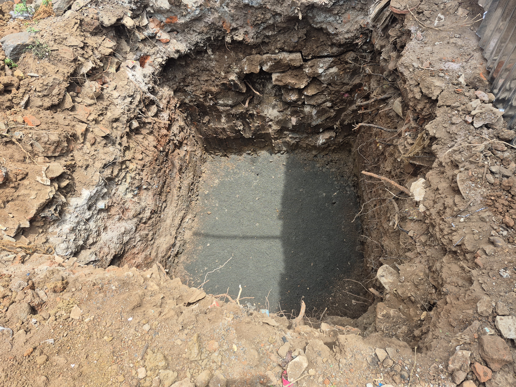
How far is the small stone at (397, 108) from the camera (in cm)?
205.2
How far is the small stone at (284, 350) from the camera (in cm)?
129.5
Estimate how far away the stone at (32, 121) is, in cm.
180.0
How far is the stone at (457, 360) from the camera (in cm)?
128.4
